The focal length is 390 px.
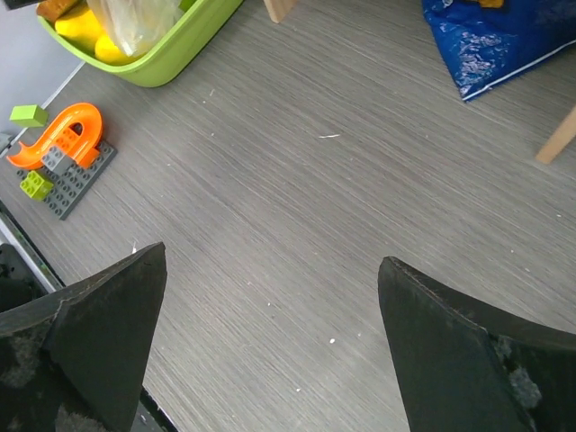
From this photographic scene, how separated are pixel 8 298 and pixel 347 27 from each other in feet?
1.83

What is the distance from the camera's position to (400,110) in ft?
1.55

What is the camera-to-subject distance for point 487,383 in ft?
0.24

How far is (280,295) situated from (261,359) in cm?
7.3

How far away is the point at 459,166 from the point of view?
1.430 ft

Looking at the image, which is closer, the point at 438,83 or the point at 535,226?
the point at 535,226

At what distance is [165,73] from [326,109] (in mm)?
234

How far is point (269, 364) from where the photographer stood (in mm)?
424

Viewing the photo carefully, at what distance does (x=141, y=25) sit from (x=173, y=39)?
0.145ft

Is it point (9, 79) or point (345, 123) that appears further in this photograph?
point (9, 79)

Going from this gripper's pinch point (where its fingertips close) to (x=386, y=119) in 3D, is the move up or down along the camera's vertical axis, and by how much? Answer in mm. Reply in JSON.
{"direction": "up", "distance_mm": 134}

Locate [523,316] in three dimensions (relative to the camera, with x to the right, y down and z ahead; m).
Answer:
(0.226, 0.097, 0.380)

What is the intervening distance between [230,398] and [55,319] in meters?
0.39

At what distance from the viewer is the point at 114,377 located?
0.10 meters

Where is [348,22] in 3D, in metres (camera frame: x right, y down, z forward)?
(0.081, -0.261, 0.525)

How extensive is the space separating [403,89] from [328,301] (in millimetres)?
270

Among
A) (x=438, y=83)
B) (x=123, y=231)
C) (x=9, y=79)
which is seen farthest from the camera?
(x=9, y=79)

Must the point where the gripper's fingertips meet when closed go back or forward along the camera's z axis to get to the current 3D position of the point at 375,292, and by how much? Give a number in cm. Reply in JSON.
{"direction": "forward", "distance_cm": 27.0}

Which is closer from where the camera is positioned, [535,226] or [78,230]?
[535,226]

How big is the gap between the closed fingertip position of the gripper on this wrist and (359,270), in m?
0.30

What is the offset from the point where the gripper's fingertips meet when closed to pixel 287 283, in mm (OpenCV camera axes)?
(7, 60, 296)

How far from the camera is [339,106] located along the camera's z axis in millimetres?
493

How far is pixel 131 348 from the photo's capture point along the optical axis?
0.377 ft

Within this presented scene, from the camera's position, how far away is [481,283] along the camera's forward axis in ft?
1.30

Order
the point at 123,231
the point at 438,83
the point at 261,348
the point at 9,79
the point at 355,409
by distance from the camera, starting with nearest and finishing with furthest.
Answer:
the point at 355,409
the point at 261,348
the point at 438,83
the point at 123,231
the point at 9,79

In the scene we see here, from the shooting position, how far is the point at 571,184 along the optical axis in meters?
0.40

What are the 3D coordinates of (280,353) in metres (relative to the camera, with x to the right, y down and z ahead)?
(-0.009, 0.150, 0.425)
